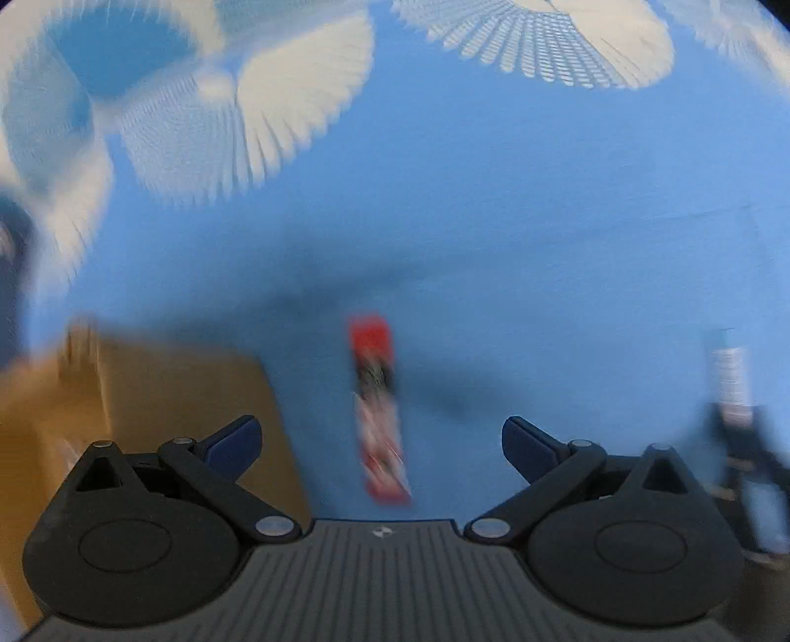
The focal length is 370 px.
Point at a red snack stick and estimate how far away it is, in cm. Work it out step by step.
Position in the image: (378, 409)
Opposite edges: (366, 316), (389, 504)
Apparent span = sqrt((389 - 366)**2 + (504 - 316)**2) = 189 px
True span ~ 10.8 cm
Distance = focal length * true span / apparent span = 370 * 10.8 / 189 = 21.1 cm
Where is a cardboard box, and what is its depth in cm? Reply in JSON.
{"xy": [148, 395], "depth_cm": 12.3}
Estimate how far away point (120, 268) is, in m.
0.264
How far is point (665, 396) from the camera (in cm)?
16.6
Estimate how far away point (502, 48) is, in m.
0.214
